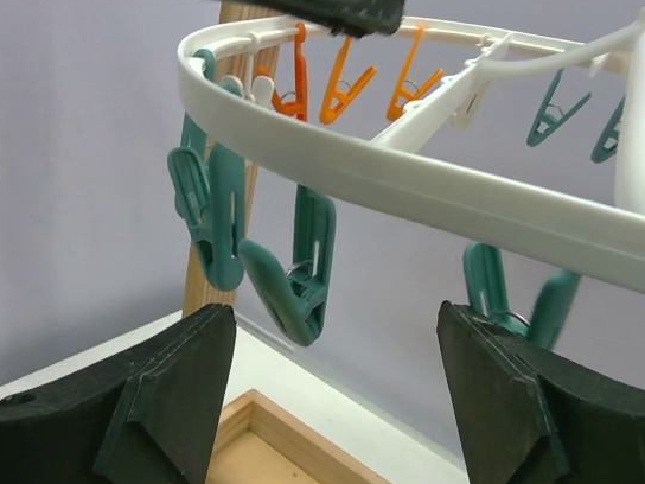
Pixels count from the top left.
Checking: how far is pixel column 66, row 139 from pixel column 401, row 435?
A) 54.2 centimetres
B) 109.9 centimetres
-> A
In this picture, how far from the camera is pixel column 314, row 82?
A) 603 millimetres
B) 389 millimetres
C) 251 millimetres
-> A
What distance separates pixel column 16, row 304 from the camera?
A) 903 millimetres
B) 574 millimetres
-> B
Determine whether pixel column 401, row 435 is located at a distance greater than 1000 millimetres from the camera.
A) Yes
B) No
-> B
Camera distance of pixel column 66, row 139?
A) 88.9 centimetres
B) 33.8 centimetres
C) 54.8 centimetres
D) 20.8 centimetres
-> C
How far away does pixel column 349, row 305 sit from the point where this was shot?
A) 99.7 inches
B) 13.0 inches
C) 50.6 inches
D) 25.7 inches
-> D
